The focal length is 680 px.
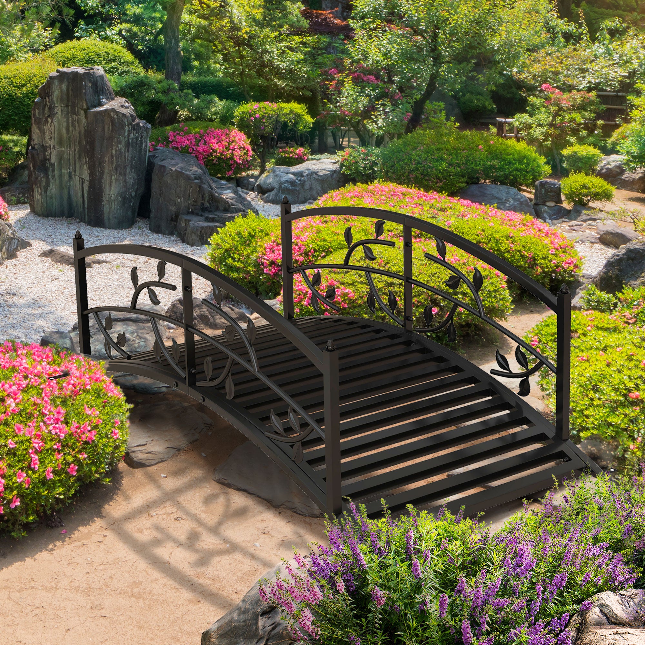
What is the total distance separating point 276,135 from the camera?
54.4 feet

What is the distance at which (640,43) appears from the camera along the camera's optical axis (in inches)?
742

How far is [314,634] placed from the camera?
7.03ft

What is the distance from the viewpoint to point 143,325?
20.4ft

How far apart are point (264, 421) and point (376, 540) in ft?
5.01

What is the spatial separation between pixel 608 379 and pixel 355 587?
268cm

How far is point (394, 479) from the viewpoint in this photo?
3418 mm

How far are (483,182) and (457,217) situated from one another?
16.2 feet

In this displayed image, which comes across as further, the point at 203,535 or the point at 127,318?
the point at 127,318

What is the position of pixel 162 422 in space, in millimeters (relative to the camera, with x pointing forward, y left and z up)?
(4742, 1113, -694)

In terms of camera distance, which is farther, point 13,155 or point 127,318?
point 13,155

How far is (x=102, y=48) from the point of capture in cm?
1588

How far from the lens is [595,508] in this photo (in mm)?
2680

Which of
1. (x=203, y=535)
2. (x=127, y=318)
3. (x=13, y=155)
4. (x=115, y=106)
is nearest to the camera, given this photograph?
(x=203, y=535)

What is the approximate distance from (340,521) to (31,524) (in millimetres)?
1754

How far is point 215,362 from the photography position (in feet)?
14.9

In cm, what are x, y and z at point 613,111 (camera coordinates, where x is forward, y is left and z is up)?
(2030, -865, 628)

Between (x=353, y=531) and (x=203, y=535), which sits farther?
(x=203, y=535)

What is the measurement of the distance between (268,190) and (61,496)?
10.6 metres

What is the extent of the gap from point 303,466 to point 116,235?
7.80 m

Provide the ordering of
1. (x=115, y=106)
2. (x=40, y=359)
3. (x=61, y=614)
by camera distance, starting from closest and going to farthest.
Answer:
(x=61, y=614) → (x=40, y=359) → (x=115, y=106)

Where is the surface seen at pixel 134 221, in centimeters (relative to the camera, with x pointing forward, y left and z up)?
(1090, 299, 161)

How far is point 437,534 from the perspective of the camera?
2412 millimetres
